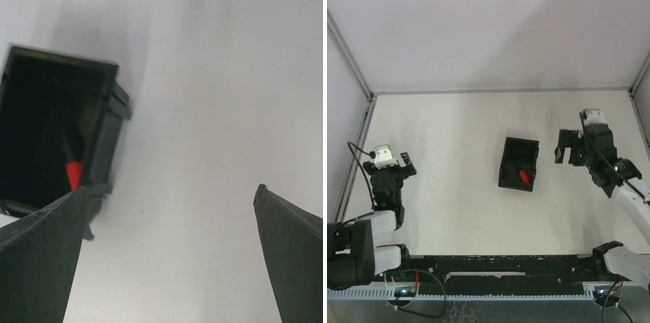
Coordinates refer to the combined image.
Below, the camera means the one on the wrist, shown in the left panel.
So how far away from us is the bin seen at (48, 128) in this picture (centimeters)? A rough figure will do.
36 centimeters.
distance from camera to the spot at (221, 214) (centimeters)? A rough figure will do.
32 centimeters.
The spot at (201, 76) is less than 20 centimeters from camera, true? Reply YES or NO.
NO.
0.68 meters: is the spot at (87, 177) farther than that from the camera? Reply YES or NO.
NO.
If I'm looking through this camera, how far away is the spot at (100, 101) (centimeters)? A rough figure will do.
26 centimeters.
